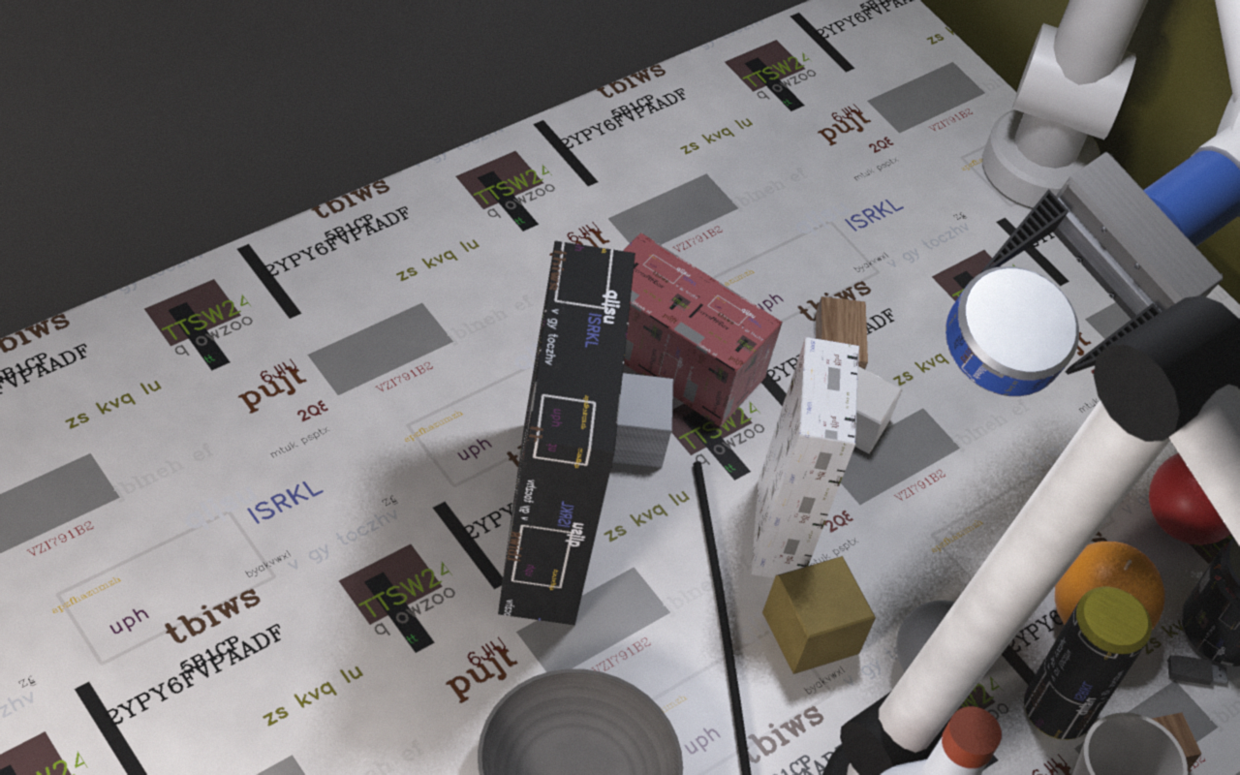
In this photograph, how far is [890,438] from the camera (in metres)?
1.659

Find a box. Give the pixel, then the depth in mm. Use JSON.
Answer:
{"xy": [568, 432], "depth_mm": 1346}

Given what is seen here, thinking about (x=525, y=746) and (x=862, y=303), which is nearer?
(x=525, y=746)

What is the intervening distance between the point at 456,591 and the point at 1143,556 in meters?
0.508

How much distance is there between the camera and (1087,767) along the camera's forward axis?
1407 millimetres

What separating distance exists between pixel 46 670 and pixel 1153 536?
2.771ft

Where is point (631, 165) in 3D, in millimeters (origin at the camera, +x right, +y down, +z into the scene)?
(10, -193, 1801)

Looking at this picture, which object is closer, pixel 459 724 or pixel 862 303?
pixel 459 724

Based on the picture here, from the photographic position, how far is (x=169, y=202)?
160.5 cm

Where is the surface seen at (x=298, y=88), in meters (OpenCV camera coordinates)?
(-0.248, -0.230, 1.601)

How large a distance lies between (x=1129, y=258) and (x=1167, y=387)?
0.459m

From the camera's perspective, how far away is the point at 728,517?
159.1 cm

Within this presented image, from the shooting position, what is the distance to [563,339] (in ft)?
4.566

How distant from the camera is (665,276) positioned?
5.353 feet

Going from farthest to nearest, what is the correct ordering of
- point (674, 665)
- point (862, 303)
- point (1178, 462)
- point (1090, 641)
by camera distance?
point (862, 303)
point (1178, 462)
point (674, 665)
point (1090, 641)

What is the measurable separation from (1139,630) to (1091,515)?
1.164 feet

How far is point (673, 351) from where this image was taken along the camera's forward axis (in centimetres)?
161.6

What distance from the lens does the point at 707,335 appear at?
5.253ft
